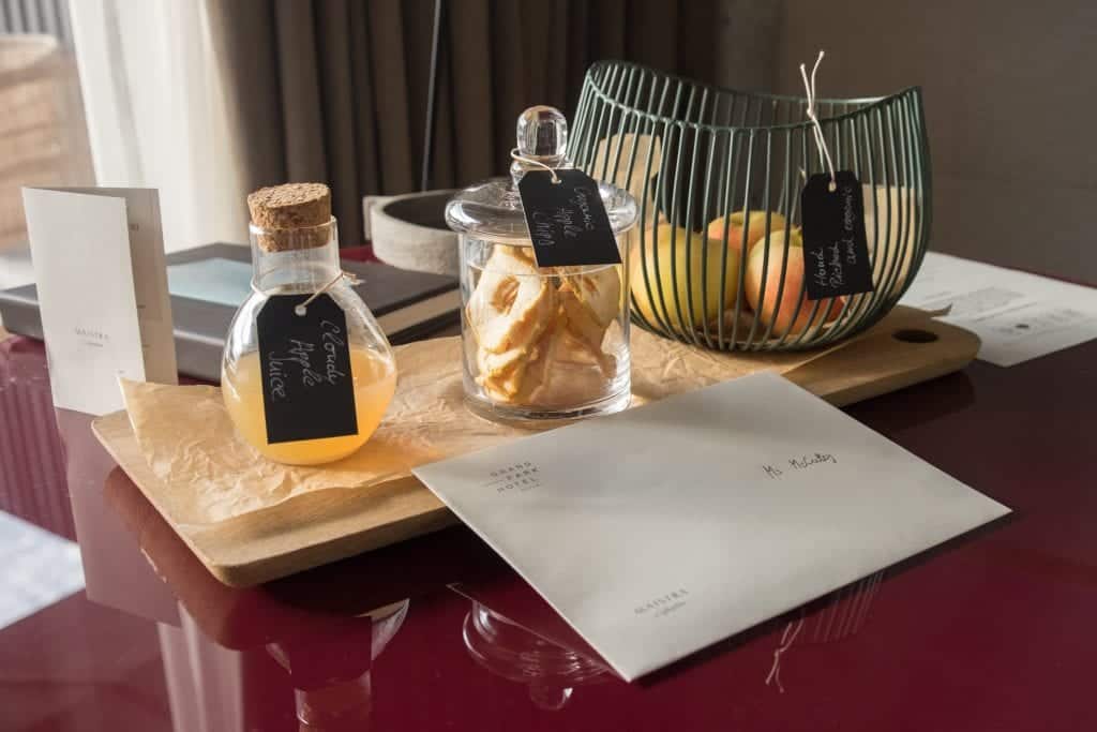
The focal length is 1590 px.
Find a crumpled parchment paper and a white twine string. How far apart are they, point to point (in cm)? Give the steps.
Crumpled parchment paper: pixel (402, 438), depth ~ 93.7 cm
White twine string: pixel (816, 120), depth ~ 98.5 cm
Offset across the image ~ 31.8 cm
Depth offset = 98.5 - 93.7 = 4.8 cm
Total distance = sqrt(offset across the image**2 + depth offset**2) = sqrt(31.8**2 + 4.8**2) = 32.2 cm
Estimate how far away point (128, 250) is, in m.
0.946
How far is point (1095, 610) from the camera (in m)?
0.814
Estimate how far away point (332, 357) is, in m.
0.874
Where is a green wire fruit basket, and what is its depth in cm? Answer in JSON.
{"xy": [750, 203], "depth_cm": 102.4}
